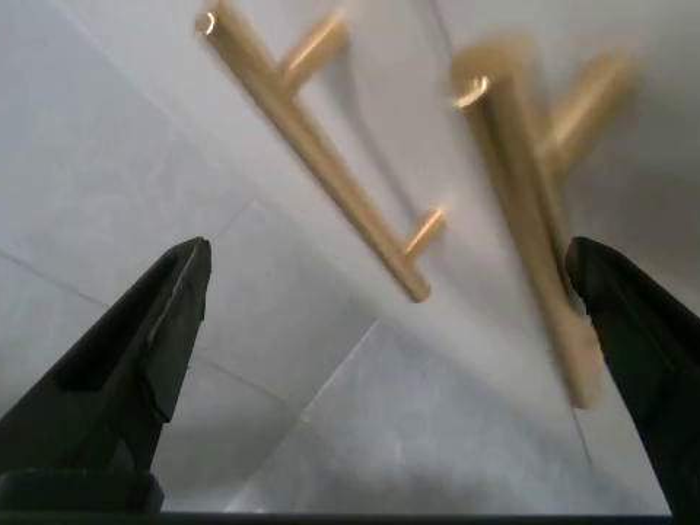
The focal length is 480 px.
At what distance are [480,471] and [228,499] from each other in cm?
44.9

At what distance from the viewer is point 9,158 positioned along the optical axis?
1.424 feet

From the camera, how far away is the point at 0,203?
44.7cm

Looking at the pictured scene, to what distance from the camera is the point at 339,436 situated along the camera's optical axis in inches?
32.27

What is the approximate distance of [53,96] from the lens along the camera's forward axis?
432 millimetres

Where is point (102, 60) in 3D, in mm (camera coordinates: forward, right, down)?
(443, -227, -186)

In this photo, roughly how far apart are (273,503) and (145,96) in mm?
688

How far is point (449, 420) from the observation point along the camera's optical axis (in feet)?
2.443

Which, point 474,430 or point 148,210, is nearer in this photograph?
point 148,210

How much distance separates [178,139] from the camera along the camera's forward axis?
512mm

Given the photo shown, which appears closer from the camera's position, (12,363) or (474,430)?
(12,363)

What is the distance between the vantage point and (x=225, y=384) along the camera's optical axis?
2.366 feet

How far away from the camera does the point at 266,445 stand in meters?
0.842

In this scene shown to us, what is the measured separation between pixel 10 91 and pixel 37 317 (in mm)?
233

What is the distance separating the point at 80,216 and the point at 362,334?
50.4cm

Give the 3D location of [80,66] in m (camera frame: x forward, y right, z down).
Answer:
(0.434, -0.242, -0.177)

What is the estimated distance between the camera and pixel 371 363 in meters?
0.856

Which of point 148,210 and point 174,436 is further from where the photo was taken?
point 174,436

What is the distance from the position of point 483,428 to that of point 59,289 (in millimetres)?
589

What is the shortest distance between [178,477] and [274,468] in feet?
0.556

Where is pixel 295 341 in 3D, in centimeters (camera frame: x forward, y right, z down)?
(76.8, -8.7, 12.6)
